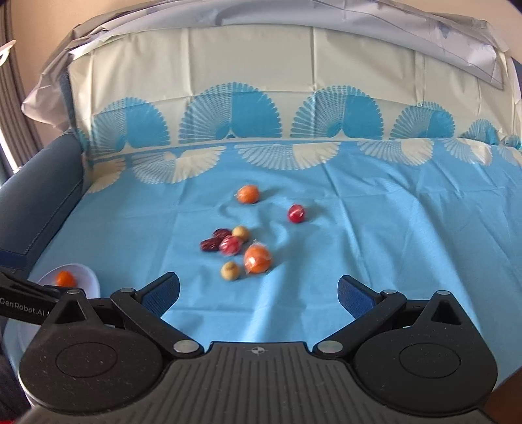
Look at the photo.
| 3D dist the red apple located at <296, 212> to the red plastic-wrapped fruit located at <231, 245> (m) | 0.12 |
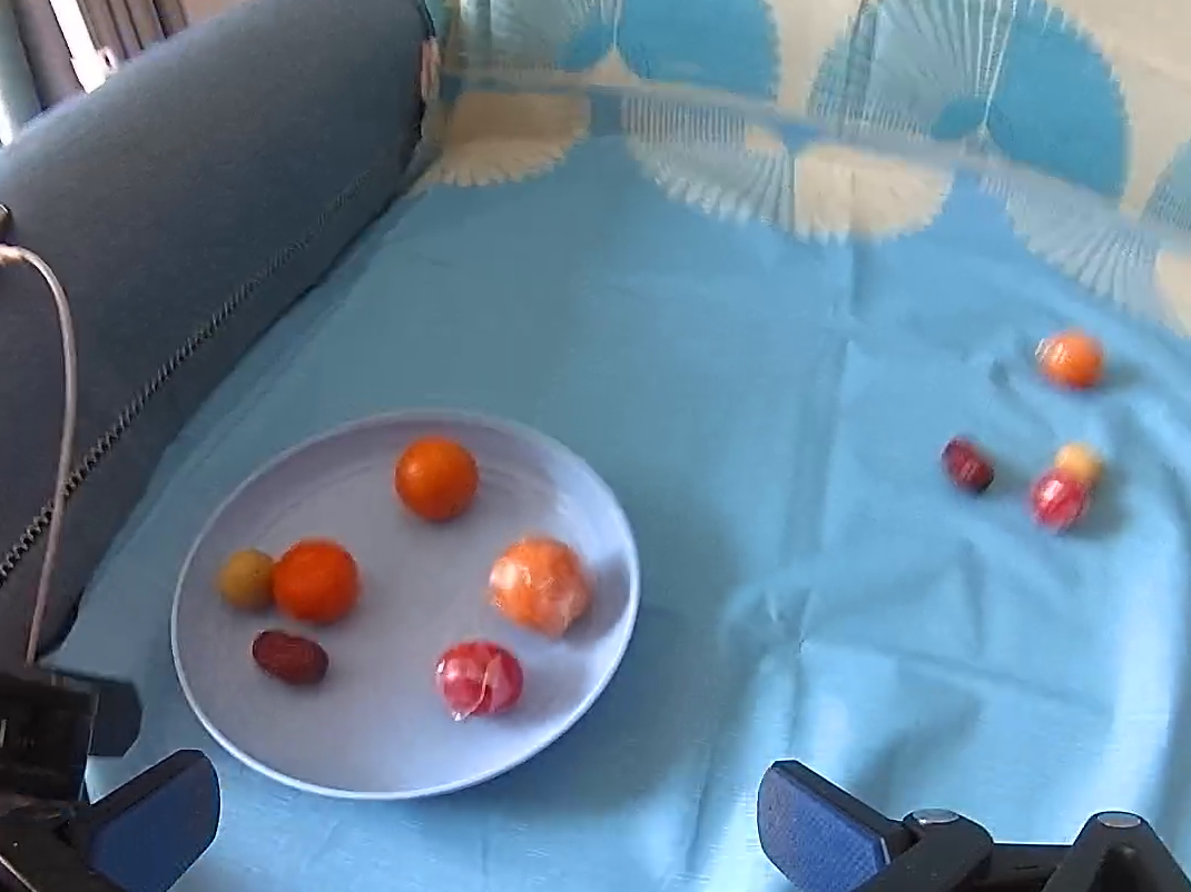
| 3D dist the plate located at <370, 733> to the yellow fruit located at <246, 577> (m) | 0.09 |
